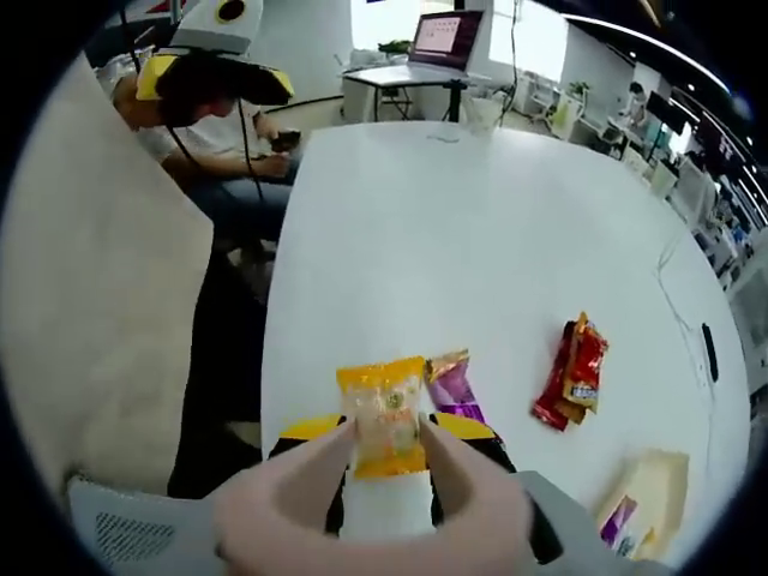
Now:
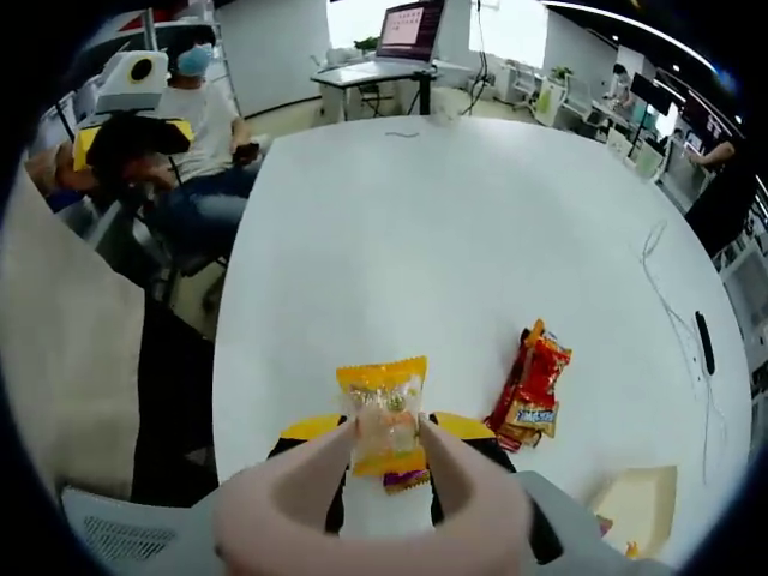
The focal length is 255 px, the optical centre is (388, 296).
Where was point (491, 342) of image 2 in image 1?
[539, 332]
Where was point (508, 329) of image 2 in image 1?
[549, 324]
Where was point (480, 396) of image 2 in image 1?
[529, 381]
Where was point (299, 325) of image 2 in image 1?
[363, 309]
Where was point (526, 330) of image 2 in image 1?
[570, 322]
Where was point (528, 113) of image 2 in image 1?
[545, 126]
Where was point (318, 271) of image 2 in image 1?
[379, 259]
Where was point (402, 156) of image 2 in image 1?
[445, 160]
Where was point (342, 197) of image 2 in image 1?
[394, 192]
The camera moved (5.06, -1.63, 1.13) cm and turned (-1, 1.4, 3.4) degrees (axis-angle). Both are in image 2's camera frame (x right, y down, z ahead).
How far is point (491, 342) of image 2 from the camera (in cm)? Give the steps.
In image 1: (539, 332)
Lens distortion: too large to triangulate
Depth by eye ~ 19.7 cm
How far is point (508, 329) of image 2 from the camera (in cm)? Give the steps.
In image 1: (549, 324)
Lens distortion: too large to triangulate
Depth by eye ~ 20.2 cm
